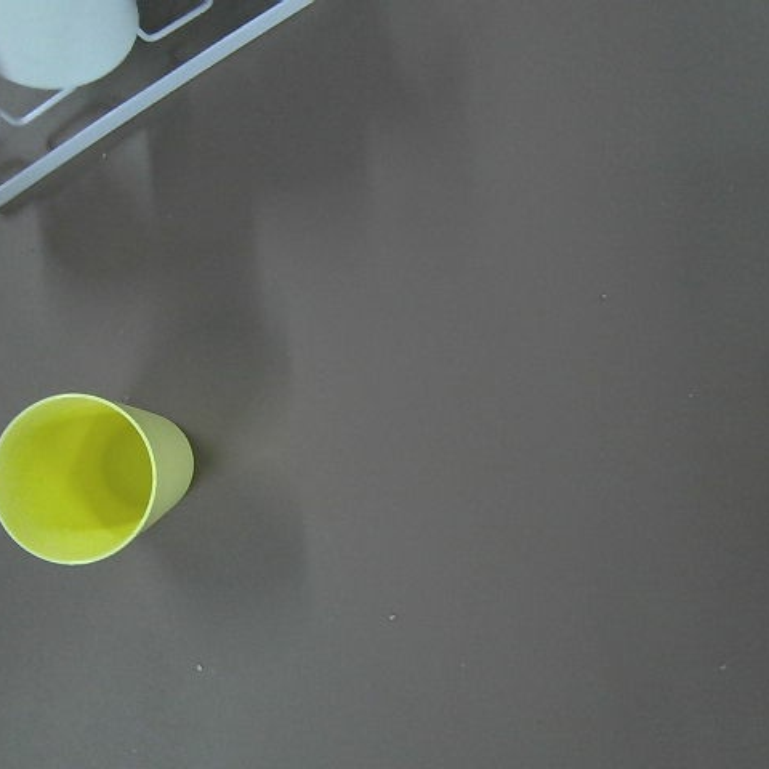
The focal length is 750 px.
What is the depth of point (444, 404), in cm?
39.9
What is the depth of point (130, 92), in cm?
41.4
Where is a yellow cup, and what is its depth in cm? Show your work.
Position in the image: (88, 468)
Edges: (64, 563), (110, 403)
Size in pixels = sqrt((110 - 64)^2 + (563 - 403)^2) = 166 px
Actual size ≈ 8.4 cm
Distance from the camera = focal length * actual size / size in pixels = 750 * 8.4 / 166 = 38.0 cm
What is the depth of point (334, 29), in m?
0.409
